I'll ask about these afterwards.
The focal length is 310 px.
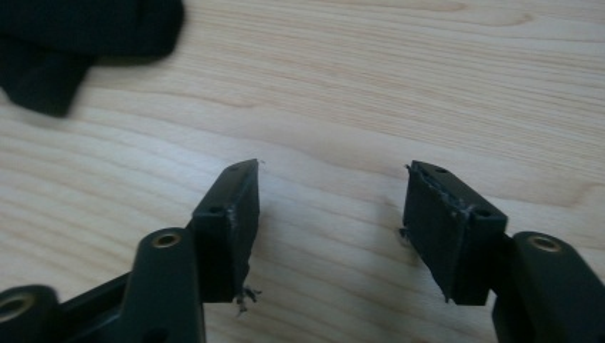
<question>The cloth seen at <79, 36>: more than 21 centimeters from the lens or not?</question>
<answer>no</answer>
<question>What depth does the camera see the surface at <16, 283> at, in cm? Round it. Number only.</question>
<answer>10</answer>
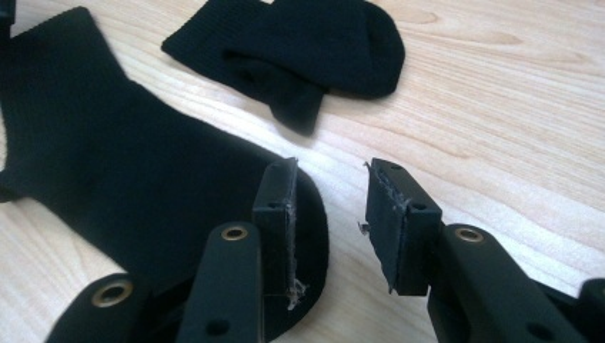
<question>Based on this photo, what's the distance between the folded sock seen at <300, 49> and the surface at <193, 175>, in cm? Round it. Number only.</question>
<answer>9</answer>
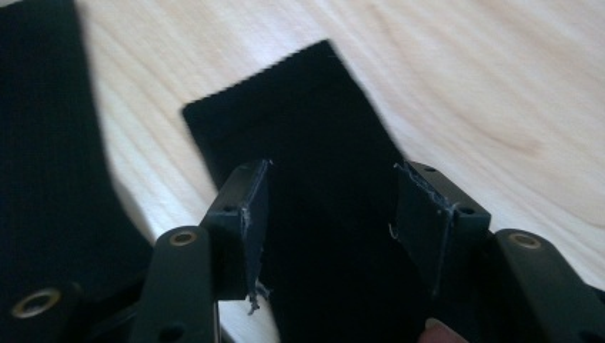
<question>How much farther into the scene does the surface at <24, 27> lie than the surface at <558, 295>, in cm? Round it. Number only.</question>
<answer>9</answer>
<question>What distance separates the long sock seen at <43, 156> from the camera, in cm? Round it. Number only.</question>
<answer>13</answer>
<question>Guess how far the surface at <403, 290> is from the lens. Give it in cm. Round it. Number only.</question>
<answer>10</answer>
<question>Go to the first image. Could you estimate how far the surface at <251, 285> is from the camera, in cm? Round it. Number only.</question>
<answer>10</answer>
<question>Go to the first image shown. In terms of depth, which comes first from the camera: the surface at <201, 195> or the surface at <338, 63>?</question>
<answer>surface at <201, 195></answer>
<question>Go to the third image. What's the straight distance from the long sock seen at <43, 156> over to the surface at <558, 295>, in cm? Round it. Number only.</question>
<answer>17</answer>
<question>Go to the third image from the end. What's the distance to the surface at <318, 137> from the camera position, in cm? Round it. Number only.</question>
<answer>13</answer>
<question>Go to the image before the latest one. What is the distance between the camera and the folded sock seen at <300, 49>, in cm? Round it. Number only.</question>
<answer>17</answer>
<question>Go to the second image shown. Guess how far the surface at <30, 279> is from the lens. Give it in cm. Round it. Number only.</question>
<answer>14</answer>
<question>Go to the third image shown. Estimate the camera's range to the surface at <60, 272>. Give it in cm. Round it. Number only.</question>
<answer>10</answer>
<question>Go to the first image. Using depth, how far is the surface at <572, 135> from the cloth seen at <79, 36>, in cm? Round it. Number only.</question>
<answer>21</answer>
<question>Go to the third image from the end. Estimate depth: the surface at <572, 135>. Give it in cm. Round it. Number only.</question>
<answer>13</answer>
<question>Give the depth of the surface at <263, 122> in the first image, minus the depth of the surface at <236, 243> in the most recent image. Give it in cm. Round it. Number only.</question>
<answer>6</answer>
